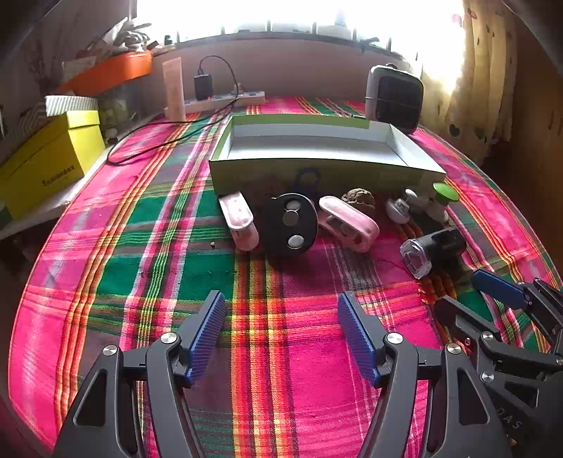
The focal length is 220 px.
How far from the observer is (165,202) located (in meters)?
0.19

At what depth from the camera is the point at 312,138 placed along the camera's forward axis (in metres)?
0.28

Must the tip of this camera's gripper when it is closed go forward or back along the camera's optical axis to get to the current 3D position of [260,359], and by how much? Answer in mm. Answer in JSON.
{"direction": "back", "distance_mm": 30}

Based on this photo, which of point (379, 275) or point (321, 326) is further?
point (379, 275)

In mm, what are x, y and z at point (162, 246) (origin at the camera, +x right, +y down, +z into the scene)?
(-93, 5, 152)

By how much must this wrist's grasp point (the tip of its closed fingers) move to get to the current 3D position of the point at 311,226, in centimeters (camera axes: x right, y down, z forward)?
(2.0, -4.3, 0.9)

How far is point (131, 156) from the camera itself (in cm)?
26.0

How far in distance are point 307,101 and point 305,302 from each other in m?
0.55

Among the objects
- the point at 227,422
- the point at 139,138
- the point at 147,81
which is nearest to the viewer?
the point at 227,422

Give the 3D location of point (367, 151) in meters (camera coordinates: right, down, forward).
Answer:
(0.119, -0.122, 0.267)

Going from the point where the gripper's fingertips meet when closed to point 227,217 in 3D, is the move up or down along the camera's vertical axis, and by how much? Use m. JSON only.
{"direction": "up", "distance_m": 0.049}

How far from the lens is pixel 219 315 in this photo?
0.11m

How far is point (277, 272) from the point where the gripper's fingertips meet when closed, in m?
0.02

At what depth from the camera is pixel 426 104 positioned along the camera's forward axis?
0.56m

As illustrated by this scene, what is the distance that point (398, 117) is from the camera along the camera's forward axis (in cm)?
32.4

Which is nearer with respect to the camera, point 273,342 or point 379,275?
point 273,342

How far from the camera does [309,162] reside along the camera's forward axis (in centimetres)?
16.9

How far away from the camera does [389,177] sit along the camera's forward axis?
0.18 m

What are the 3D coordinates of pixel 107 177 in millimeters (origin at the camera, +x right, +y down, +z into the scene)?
(-258, -92, 235)

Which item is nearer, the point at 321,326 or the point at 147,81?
the point at 321,326

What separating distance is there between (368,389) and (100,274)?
0.20 meters

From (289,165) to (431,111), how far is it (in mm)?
815

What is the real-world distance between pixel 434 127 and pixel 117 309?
1.00 metres

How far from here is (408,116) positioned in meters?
0.32

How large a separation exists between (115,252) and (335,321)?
17.8cm

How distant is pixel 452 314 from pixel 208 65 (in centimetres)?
74.4

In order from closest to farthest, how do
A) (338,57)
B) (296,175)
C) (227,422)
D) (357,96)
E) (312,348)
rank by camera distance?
(227,422) → (312,348) → (296,175) → (338,57) → (357,96)
